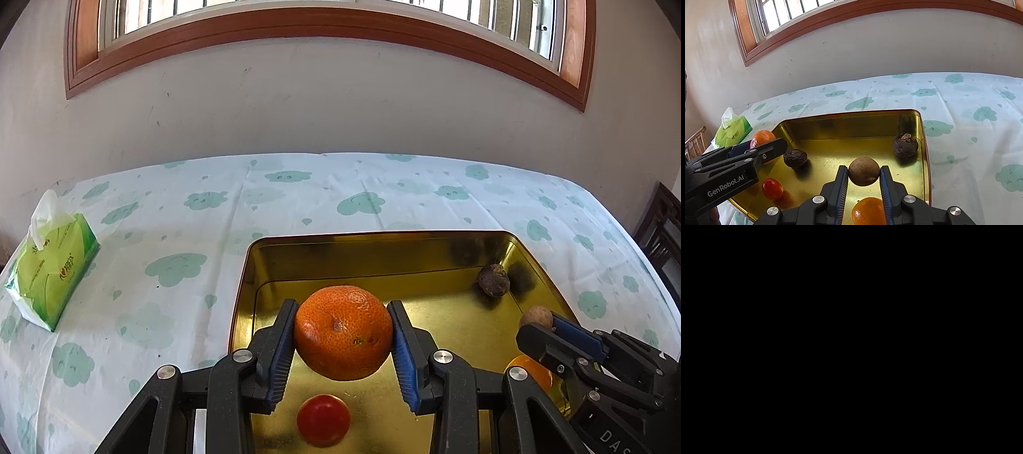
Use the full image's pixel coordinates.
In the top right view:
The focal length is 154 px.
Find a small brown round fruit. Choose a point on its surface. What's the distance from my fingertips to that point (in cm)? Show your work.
Where the fingertips would meet: pixel (864, 173), depth ≈ 12.9 cm
Small brown round fruit: pixel (864, 171), depth ≈ 11.3 cm
Forward = object depth - fingertip depth = 11.3 - 12.9 = -1.6 cm
Right of the fingertips ≈ 0.0 cm
Down from the fingertips ≈ -0.7 cm
Total distance = √(forward² + right² + down²) = √((-1.6)² + 0.0² + (-0.7)²) = 1.7 cm
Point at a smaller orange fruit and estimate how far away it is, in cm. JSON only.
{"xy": [870, 217], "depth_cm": 11.5}
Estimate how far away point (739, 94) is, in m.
0.832
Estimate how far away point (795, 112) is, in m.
0.403
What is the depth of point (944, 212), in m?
0.069
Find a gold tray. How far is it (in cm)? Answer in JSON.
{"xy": [850, 124], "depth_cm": 23.1}
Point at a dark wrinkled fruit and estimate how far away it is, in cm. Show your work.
Position in the image: (905, 146)
Edge pixels: (900, 135), (910, 157)
Size in the image = √((910 - 900)² + (157 - 135)²) = 24 px
Actual size ≈ 3.1 cm
Distance from the camera = focal length × actual size / size in the image = 154 × 3.1 / 24 = 19.9 cm
